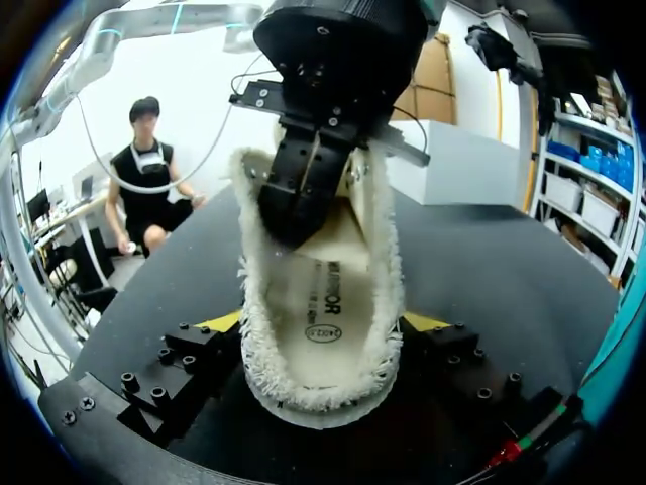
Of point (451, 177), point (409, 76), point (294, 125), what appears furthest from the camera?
point (451, 177)

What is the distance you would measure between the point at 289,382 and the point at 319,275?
73mm

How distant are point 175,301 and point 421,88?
169.4 cm

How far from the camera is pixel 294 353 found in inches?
3.45

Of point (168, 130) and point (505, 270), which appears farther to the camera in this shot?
point (168, 130)

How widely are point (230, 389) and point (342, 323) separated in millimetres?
70

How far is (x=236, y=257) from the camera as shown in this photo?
0.658ft

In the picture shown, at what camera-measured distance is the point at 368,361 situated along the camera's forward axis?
75 mm

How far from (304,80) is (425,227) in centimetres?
22.4

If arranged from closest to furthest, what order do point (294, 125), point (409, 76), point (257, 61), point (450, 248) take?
point (409, 76) → point (294, 125) → point (450, 248) → point (257, 61)

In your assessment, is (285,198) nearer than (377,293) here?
No

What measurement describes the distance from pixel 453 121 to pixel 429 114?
0.778 feet

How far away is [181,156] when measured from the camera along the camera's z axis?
4.294 feet

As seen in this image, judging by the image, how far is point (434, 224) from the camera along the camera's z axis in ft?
0.86

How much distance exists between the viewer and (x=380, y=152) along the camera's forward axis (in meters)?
0.12

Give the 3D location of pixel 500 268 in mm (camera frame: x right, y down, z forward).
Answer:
(183, 30, 165)

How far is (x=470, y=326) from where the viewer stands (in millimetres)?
112

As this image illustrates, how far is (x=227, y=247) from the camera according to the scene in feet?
0.72

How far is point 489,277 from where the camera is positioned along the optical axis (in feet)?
0.51

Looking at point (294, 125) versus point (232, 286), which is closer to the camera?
point (294, 125)

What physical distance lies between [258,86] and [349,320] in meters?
0.15

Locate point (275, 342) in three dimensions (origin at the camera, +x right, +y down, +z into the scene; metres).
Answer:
(-0.020, 0.043, 0.081)

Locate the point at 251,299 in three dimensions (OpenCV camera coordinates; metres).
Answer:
(-0.033, 0.027, 0.091)
